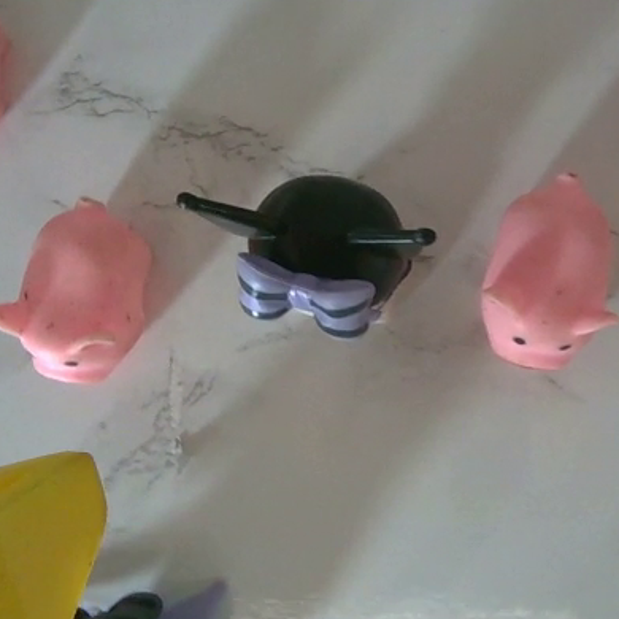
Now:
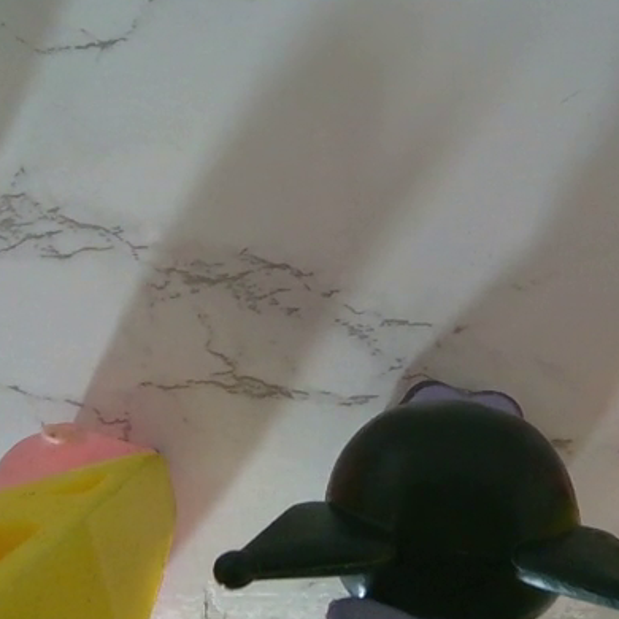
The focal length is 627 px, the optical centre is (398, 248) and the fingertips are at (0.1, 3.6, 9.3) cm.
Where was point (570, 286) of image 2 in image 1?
[438, 153]
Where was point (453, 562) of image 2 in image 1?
[316, 235]
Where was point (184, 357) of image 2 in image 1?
[174, 187]
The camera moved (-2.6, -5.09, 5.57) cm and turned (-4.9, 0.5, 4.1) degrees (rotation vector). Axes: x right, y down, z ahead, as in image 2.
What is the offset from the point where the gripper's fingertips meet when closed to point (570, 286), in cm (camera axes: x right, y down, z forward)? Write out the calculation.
Same point in image 1: (438, 153)
Lens distortion: small
Without the rotation = (438, 153) rotated by (4.9, -0.5, -4.1) degrees = (424, 95)
Parallax in y = 95 - 286 = -191 px
Pixels from centre = 95 - 248 = -153 px
Depth = (focal length * move down - pixels from centre * move ahead) / parallax = (627 * (-5.09) - (-153) * 5.57) / (-191) = (-3191.43 - (-852.21)) / (-191) = -2339.22 / (-191) = 12.2 cm
Right of the camera = (x - centre x) * depth / focal length = (570 - 398) * 12.2 / 627 = 3.3 cm
Down from the camera = (y - centre y) * depth / focal length = (286 - 248) * 12.2 / 627 = 0.7 cm
From the fingertips = (right, down, depth) - fingertips = (3.3, 0.7, 12.2) - (0.1, 3.6, 9.3) = (3.2, -2.9, 2.9) cm
Is that point where the fingertips would close? no
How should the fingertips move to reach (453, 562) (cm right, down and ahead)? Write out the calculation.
Same point in image 1: (316, 235)
Lens distortion: small
Without the rotation = (316, 235) rotated by (4.9, -0.5, -4.1) degrees = (307, 187)
Parallax in y = 187 - 562 = -375 px
Pixels from centre = 187 - 248 = -61 px
Depth = (focal length * move down - pixels from centre * move ahead) / parallax = (627 * (-5.09) - (-61) * 5.57) / (-375) = (-3191.43 - (-339.77)) / (-375) = -2851.66 / (-375) = 7.6 cm
Right of the camera = (x - centre x) * depth / focal length = (453 - 398) * 7.6 / 627 = 0.7 cm
Down from the camera = (y - centre y) * depth / focal length = (562 - 248) * 7.6 / 627 = 3.8 cm
From the fingertips = (right, down, depth) - fingertips = (0.7, 3.8, 7.6) - (0.1, 3.6, 9.3) = (0.6, 0.2, -1.7) cm
Is that point where the fingertips would close? yes
